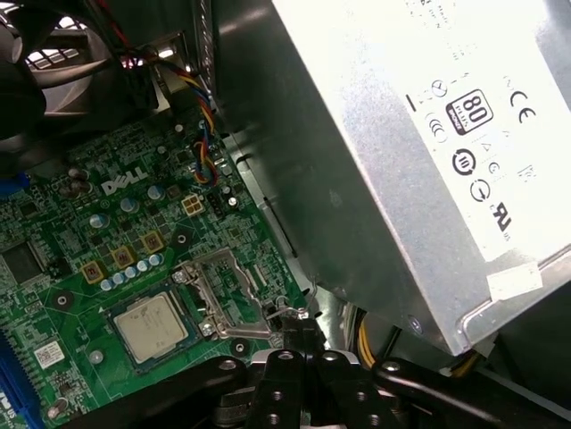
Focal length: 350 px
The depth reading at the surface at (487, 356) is 239 mm.
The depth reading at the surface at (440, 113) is 88 mm.
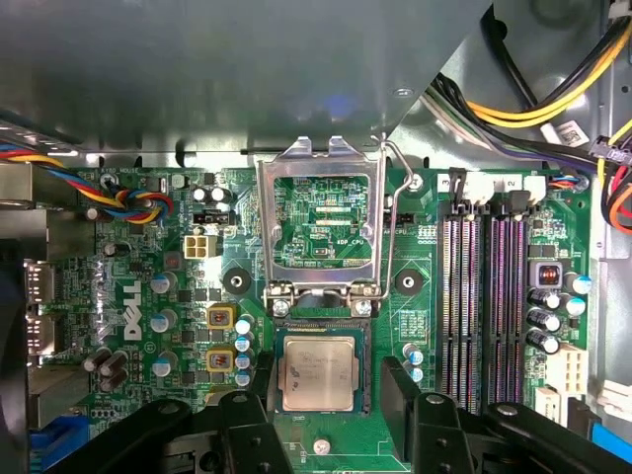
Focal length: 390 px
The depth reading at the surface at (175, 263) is 171 mm.
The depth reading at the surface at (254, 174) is 171 mm.
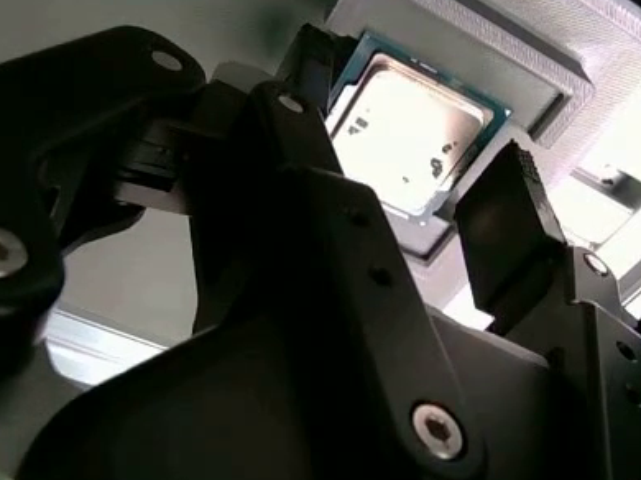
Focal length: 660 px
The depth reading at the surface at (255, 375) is 73 mm.
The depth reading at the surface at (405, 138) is 145 mm.
